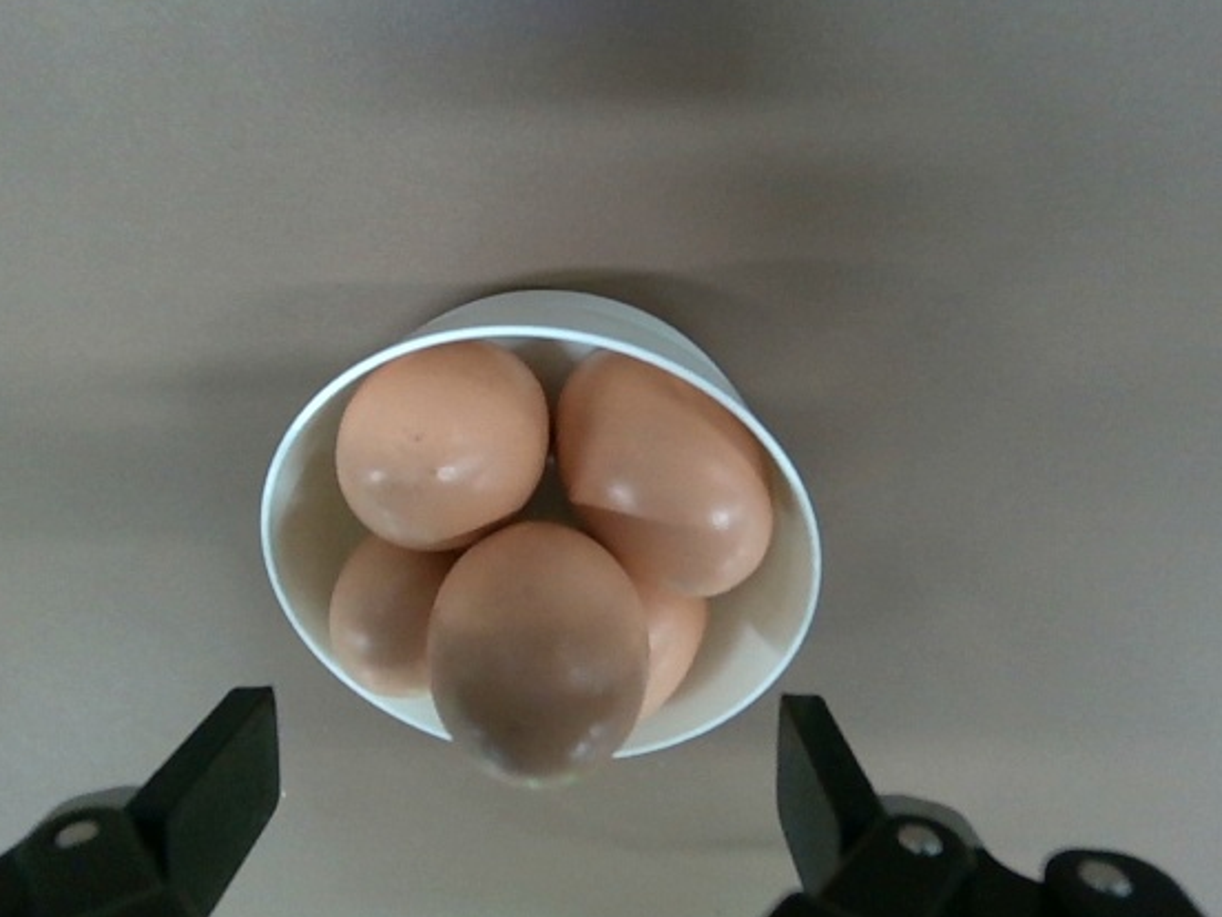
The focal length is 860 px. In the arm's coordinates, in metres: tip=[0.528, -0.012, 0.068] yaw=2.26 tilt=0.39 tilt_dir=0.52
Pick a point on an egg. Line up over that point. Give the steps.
Egg: pixel (441, 441)
Going straight down, the gripper lands at: (535, 711)
Error right in the picture ≈ -0.019 m
Error up in the picture ≈ 0.046 m
Picture right, in the arm's axes = (cos(yaw), sin(yaw)) = (cos(2.26), sin(2.26)) = (-0.636, 0.772)
Picture up, in the arm's axes = (-sin(yaw), cos(yaw)) = (-0.772, -0.636)
Move = error right * picture right + error up * picture up = -0.019 * (-0.636, 0.772) + 0.046 * (-0.772, -0.636) = (-0.023, -0.044) m
New position = tip + move = (0.528, -0.012) + (-0.023, -0.044) = (0.505, -0.056) m
Length of the move = sqrt((-0.023)^2 + (-0.044)^2) = 0.050 m
Lined up to begin with (within 0.02 m)? 0.050 >= 0.02, so no
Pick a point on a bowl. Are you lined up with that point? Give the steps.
Bowl: pixel (554, 328)
Going straight down, the gripper lands at: (535, 711)
Error right in the picture ≈ 0.003 m
Error up in the picture ≈ 0.069 m
Picture right, in the arm's axes = (cos(yaw), sin(yaw)) = (cos(2.26), sin(2.26)) = (-0.636, 0.772)
Picture up, in the arm's axes = (-sin(yaw), cos(yaw)) = (-0.772, -0.636)
Move = error right * picture right + error up * picture up = 0.003 * (-0.636, 0.772) + 0.069 * (-0.772, -0.636) = (-0.055, -0.042) m
New position = tip + move = (0.528, -0.012) + (-0.055, -0.042) = (0.473, -0.054) m
Length of the move = sqrt((-0.055)^2 + (-0.042)^2) = 0.069 m
Lined up (within 0.02 m)? 0.069 >= 0.02, so no
